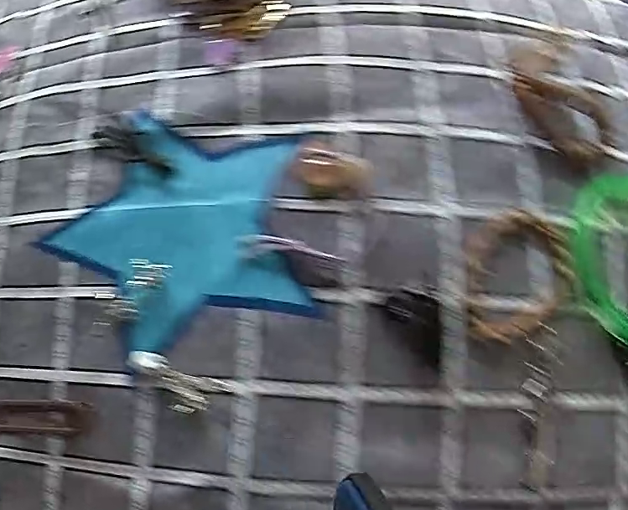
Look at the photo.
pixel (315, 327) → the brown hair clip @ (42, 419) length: 130 mm
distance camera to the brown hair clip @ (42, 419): 201 mm
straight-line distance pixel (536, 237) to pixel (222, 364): 152 mm
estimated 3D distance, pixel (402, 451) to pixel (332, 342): 53 mm
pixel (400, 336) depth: 210 mm
